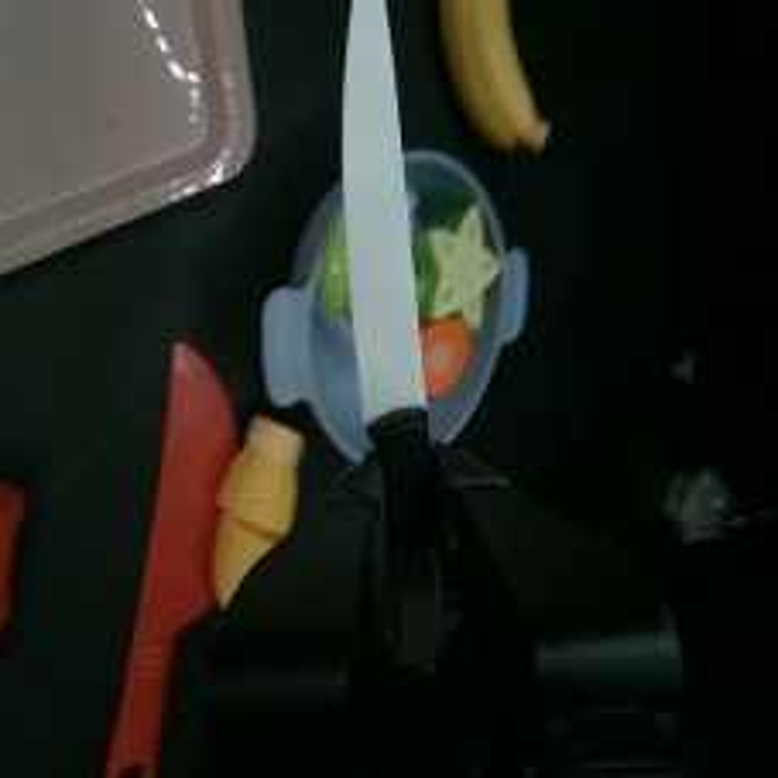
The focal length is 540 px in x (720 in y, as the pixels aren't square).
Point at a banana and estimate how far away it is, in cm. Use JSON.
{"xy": [491, 59], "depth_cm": 28.1}
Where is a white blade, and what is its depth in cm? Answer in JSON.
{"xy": [368, 179], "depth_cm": 11.5}
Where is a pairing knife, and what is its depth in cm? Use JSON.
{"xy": [169, 563], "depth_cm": 27.8}
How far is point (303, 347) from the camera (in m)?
0.24
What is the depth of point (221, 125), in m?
0.24
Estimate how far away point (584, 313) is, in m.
0.42
